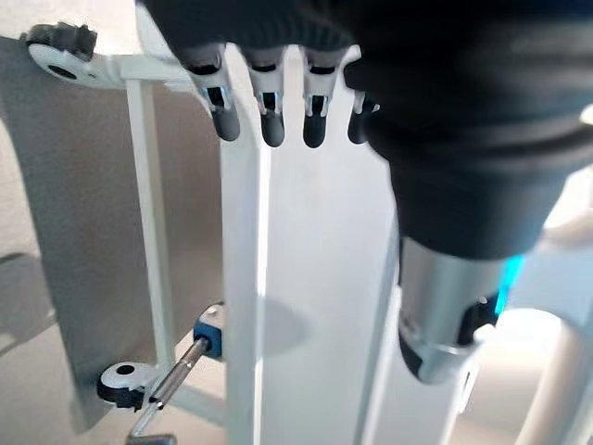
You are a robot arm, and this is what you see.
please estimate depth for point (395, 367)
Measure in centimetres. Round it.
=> 26 centimetres
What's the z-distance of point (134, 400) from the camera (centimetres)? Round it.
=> 57 centimetres
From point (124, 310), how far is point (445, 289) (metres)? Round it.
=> 0.70 metres
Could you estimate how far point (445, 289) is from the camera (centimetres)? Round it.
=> 7 centimetres
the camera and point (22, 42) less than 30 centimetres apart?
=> No
